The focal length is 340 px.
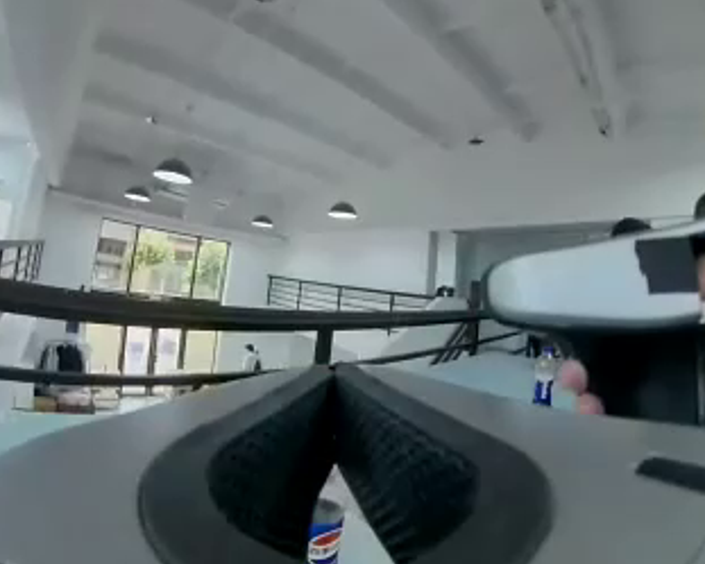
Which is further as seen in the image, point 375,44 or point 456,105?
point 456,105

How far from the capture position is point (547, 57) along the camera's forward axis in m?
3.09

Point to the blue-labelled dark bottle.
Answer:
(325, 540)

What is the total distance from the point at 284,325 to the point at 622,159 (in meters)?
5.59

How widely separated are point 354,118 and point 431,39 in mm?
2597

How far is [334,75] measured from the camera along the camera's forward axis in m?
3.85

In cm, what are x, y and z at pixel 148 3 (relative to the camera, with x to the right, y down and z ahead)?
(-226.1, -295.9, 256.0)

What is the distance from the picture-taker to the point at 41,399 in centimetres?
505.7

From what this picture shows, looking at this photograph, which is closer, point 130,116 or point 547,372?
point 547,372

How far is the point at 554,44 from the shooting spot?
9.299 ft

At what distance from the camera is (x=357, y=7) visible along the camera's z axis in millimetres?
2762

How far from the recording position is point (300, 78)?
13.569ft

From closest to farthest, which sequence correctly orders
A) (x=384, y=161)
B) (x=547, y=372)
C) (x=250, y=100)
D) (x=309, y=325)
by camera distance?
(x=547, y=372)
(x=309, y=325)
(x=250, y=100)
(x=384, y=161)

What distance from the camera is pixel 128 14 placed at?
8.841 ft

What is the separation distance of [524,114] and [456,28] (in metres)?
2.34

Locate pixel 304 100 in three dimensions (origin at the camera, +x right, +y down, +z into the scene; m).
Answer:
(-0.740, -2.823, 4.789)

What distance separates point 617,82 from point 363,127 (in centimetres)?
401.1

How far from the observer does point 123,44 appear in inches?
125.21
